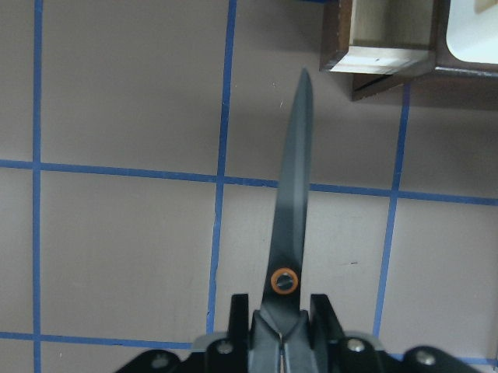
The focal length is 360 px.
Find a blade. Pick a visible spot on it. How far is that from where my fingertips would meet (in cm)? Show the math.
Where the fingertips would meet: at (278, 316), depth ≈ 16.0 cm
Blade: at (278, 308), depth ≈ 14.2 cm
Forward = object depth - fingertip depth = 14.2 - 16.0 = -1.8 cm
Right of the fingertips ≈ -0.1 cm
Down from the fingertips ≈ -1.0 cm
Total distance = √(forward² + right² + down²) = √((-1.8)² + (-0.1)² + (-1.0)²) = 2.1 cm
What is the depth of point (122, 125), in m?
0.467
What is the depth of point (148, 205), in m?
0.483
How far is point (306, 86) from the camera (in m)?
0.143
